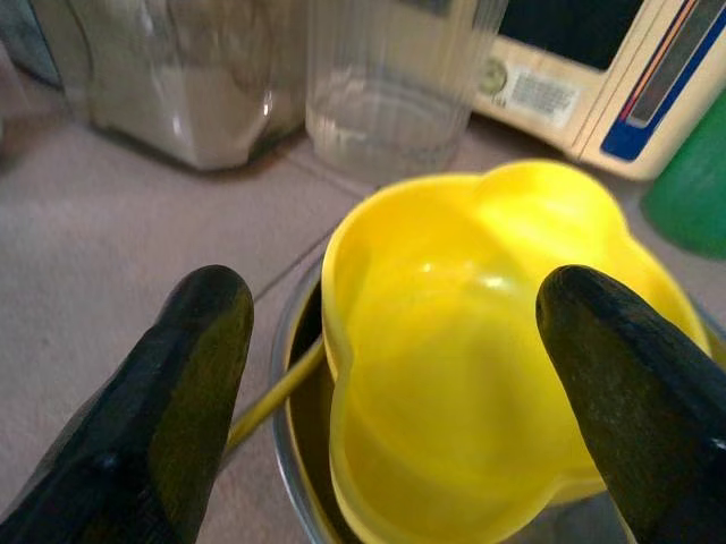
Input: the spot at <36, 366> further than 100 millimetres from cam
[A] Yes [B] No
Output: [A] Yes
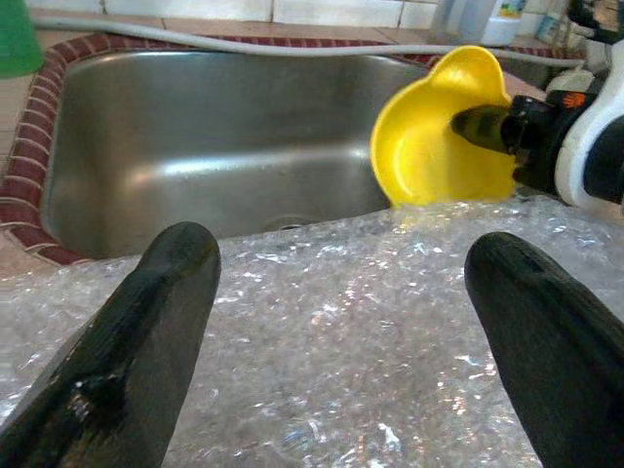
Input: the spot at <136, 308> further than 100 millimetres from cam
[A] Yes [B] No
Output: [B] No
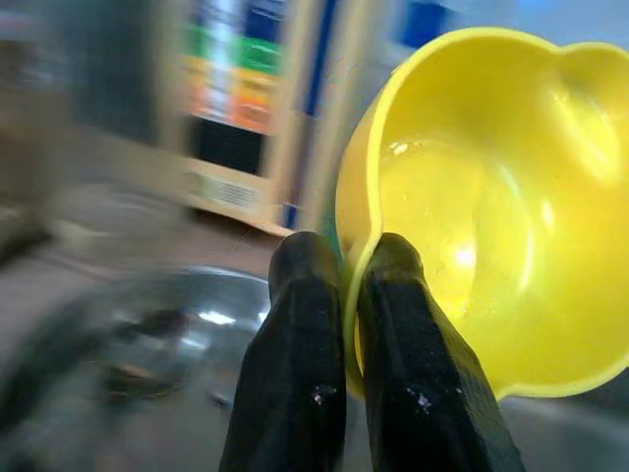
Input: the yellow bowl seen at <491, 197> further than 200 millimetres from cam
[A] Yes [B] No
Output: [B] No
